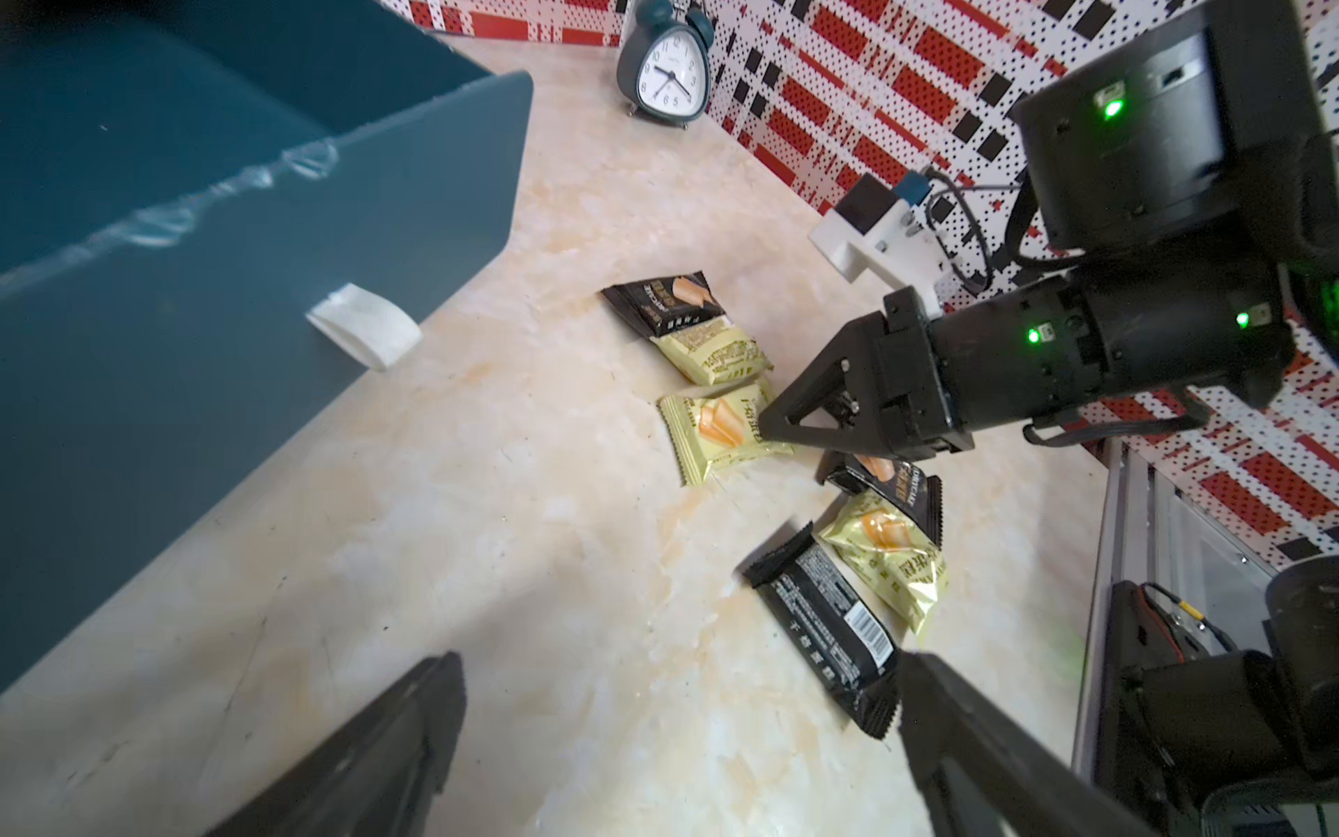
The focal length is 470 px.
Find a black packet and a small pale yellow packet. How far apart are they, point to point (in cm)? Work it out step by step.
Black packet: pixel (839, 635), depth: about 23.1 cm
Small pale yellow packet: pixel (876, 538), depth: about 26.3 cm
Difference in the image plane: about 4.8 cm
Depth difference = 26.3 - 23.1 = 3.2 cm
Distance = sqrt(difference in the image plane^2 + depth difference^2) = sqrt(4.8^2 + 3.2^2) = 5.8 cm
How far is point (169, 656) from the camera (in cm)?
15.3
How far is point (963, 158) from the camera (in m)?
0.485
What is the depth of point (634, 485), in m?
0.253
